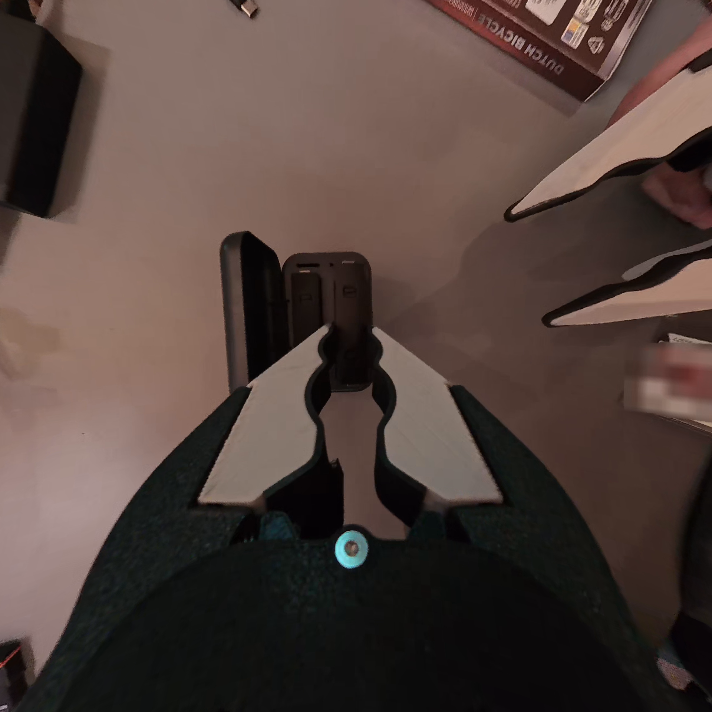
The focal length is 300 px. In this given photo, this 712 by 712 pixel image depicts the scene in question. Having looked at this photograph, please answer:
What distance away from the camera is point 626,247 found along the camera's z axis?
8.55 inches

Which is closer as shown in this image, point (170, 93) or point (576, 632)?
point (576, 632)

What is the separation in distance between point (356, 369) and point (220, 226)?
141 mm

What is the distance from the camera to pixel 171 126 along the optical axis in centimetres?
19.8

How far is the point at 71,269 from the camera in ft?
0.654

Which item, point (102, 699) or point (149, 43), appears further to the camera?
point (149, 43)

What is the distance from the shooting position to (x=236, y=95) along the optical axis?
199mm

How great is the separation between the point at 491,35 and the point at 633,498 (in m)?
0.347

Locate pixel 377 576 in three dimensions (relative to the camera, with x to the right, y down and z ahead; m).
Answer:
(0.003, 0.036, 0.048)

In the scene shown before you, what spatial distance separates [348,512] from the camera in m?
0.218

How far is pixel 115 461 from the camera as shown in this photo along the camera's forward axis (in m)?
0.208

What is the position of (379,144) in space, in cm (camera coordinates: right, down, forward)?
(1.6, -14.6, 20.5)

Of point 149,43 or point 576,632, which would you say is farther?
point 149,43

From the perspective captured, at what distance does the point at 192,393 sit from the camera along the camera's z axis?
0.208 meters

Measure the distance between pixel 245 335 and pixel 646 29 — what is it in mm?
343

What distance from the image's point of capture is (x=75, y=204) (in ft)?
0.646

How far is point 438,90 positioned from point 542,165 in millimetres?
89
